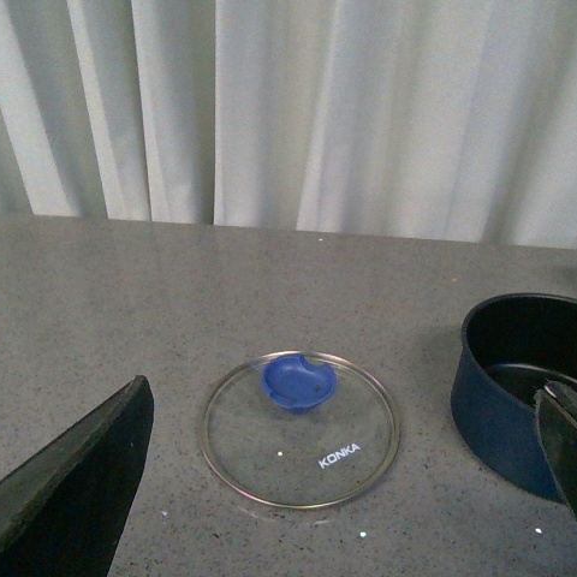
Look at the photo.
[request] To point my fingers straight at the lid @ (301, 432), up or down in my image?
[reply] down
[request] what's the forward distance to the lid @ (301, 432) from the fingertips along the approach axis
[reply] 21.3 cm
